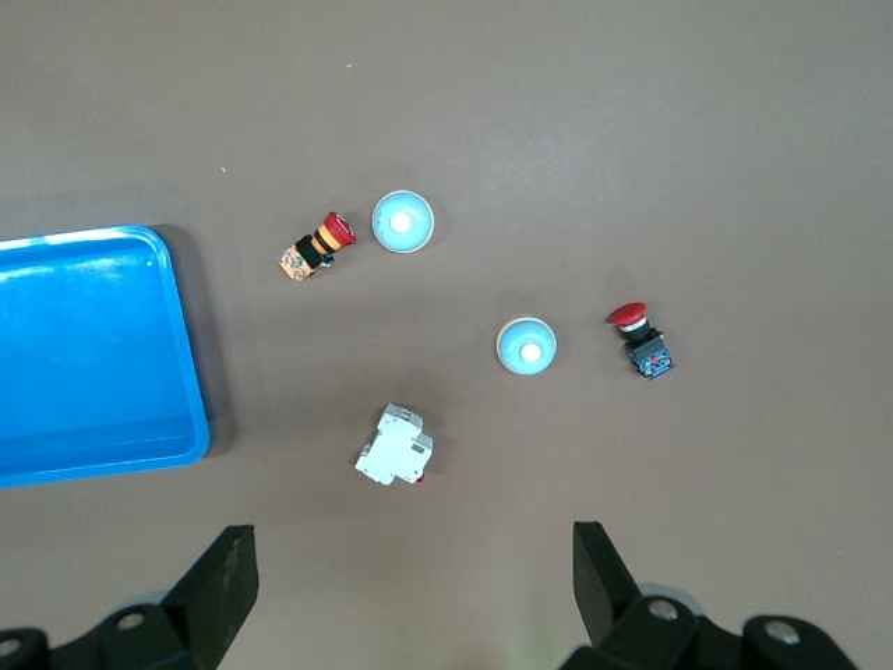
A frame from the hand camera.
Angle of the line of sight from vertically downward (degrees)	12
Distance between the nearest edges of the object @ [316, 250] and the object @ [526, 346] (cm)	17.9
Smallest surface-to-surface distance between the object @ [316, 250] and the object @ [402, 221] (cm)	1.8
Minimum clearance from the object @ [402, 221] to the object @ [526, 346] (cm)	12.4
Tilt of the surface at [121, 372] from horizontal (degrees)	1
